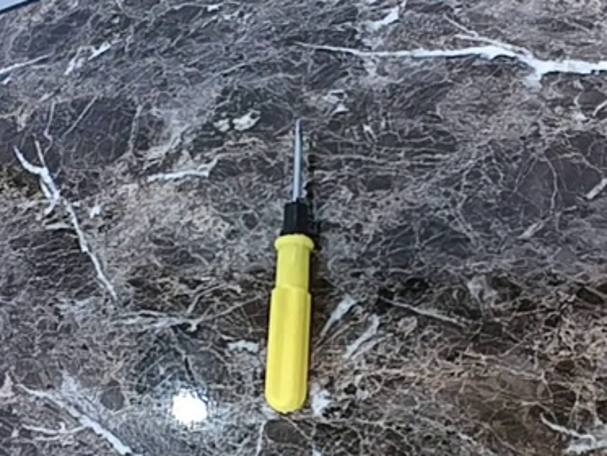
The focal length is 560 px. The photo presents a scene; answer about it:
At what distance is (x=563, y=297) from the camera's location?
232mm

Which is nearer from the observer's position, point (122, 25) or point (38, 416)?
point (38, 416)

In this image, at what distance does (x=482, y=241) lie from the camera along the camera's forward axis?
25.3 cm

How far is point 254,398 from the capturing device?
0.257m

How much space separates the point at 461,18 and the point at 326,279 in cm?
17.4

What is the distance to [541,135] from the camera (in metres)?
0.264

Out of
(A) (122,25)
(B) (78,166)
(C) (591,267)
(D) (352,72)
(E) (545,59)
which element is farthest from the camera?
(A) (122,25)

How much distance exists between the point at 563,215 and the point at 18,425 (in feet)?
1.057

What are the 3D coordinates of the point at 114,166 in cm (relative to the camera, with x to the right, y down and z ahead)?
(-12.0, -3.9, 34.1)

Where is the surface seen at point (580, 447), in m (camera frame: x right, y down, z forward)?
(0.118, 0.093, 0.205)

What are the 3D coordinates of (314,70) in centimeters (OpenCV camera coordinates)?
(0.7, -9.3, 32.2)

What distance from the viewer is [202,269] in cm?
29.3

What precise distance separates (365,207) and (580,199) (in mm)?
107

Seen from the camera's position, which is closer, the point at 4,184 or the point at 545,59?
the point at 545,59

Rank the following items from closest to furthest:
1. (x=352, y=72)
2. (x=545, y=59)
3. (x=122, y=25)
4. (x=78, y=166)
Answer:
(x=545, y=59) → (x=352, y=72) → (x=78, y=166) → (x=122, y=25)

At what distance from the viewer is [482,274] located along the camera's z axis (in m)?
0.248

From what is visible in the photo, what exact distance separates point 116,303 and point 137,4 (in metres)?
0.243

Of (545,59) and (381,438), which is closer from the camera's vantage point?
(381,438)

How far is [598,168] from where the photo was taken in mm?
248

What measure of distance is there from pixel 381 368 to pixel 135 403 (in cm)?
13.0

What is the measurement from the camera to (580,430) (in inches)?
8.18

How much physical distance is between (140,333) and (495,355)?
7.15 inches

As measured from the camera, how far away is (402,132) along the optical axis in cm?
28.8
